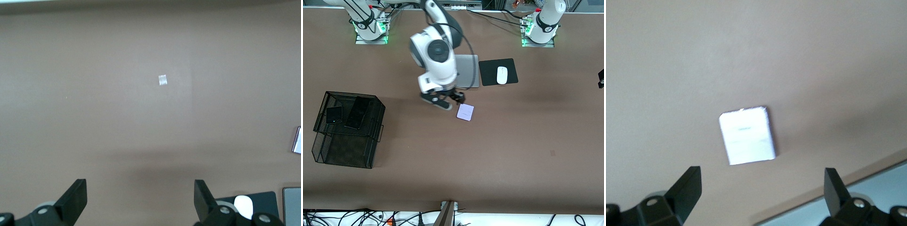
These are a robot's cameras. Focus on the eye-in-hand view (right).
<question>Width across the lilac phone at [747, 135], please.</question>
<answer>8.0 cm</answer>
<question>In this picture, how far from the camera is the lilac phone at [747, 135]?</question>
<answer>33.4 cm</answer>
